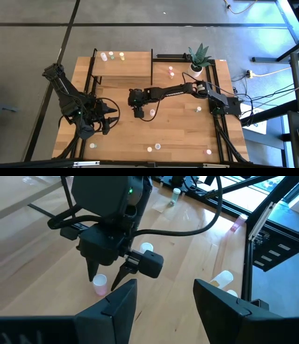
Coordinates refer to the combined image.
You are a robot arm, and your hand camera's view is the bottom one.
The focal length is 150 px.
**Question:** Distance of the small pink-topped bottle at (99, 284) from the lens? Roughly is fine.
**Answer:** 30 cm.

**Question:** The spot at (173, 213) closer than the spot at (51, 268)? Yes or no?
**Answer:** No.

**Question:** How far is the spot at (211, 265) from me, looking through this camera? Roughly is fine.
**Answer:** 47 cm.

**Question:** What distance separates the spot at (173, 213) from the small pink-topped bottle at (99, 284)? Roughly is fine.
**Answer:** 41 cm.

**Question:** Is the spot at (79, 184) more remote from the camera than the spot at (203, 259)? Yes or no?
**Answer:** No.

